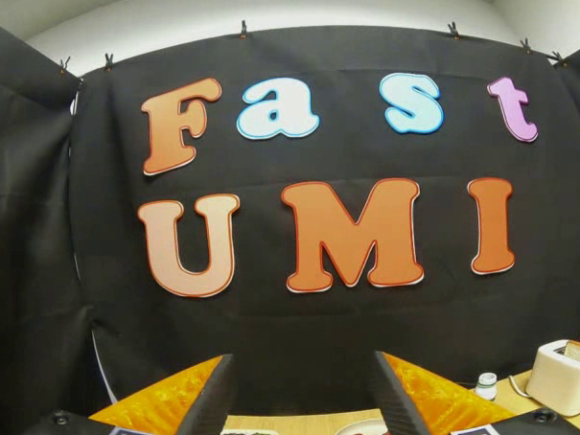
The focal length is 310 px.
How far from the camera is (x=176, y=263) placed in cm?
85.2

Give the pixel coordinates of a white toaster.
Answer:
[568,377]

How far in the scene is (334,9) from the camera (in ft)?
3.397

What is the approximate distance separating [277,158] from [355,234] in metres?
0.318

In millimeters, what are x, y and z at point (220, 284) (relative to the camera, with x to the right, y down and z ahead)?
(-197, 210, 822)

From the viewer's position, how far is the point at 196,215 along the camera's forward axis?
855 millimetres

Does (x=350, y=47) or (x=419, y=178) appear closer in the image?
(x=419, y=178)

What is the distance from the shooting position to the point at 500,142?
784 millimetres

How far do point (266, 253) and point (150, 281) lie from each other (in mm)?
396

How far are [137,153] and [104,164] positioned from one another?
15.2 cm

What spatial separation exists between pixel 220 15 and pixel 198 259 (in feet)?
3.828

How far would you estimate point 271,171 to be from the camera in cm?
83.6

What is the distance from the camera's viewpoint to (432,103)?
0.824 metres

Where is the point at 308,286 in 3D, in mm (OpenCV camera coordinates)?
(47, 203, 781)

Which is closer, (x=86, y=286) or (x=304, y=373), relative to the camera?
(x=304, y=373)

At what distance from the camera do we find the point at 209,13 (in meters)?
1.051

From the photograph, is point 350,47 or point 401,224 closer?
point 401,224

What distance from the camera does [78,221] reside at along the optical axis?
0.919 meters
